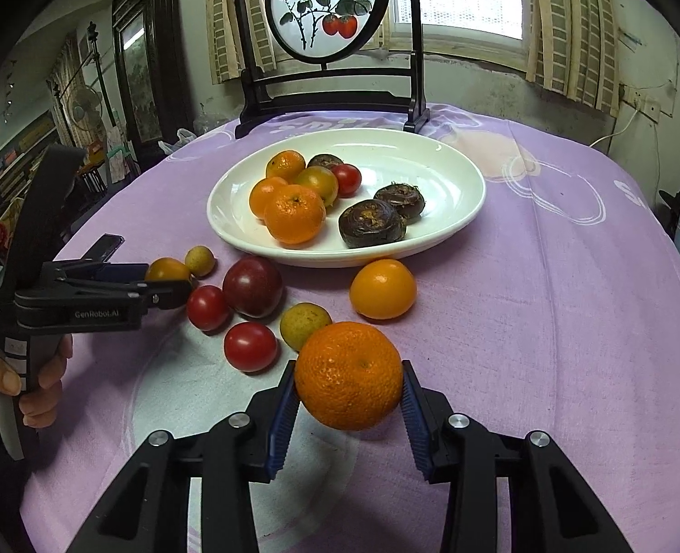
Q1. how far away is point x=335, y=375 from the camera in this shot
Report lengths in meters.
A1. 0.095 meters

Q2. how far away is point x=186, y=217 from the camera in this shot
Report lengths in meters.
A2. 0.285 meters

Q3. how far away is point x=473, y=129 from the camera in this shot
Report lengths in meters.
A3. 0.384 meters

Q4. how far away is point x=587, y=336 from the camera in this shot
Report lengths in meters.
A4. 0.133 meters

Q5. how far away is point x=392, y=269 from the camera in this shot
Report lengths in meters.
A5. 0.155 meters

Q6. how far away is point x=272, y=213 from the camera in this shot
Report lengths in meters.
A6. 0.195 meters

